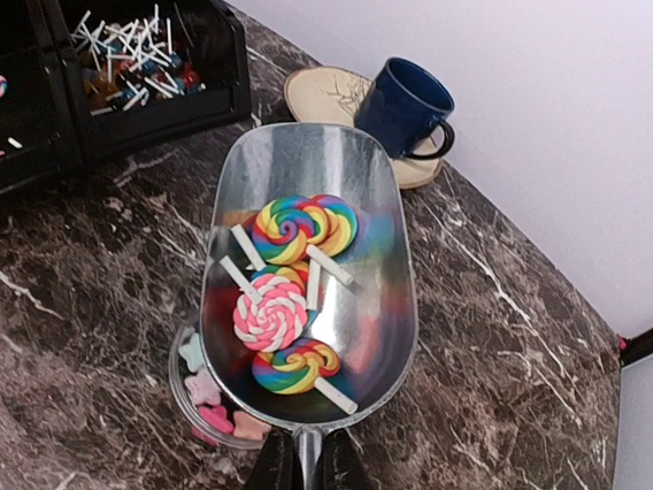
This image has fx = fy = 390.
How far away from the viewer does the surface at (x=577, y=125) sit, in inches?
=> Estimated at 16.7 inches.
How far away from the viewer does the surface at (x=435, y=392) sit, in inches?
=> Estimated at 12.0 inches.
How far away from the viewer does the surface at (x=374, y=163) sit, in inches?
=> Estimated at 5.3 inches.
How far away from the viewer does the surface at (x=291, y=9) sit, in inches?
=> Estimated at 20.4 inches.
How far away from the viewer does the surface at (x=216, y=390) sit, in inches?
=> Estimated at 8.5 inches.
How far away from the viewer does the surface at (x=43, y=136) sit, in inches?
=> Estimated at 8.7 inches.
